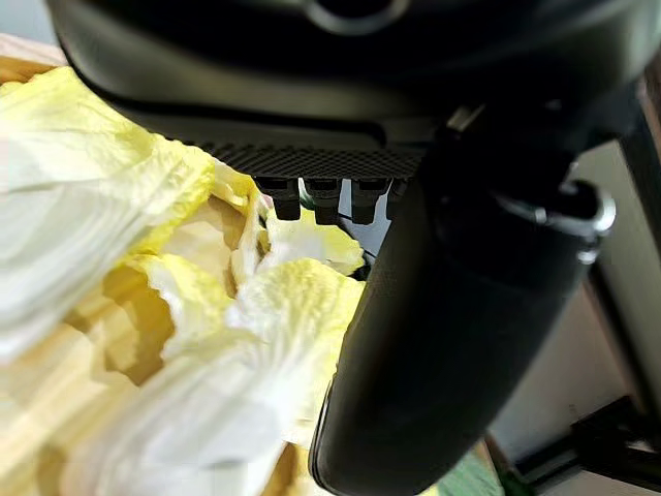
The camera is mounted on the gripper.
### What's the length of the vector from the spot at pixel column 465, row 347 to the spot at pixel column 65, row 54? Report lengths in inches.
3.3

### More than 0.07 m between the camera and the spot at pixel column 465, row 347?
no

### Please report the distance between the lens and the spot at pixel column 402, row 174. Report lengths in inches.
2.9

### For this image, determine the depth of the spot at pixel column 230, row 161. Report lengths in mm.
74

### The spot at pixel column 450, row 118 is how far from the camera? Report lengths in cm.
5.2

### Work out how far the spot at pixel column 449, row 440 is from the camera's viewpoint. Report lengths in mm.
68

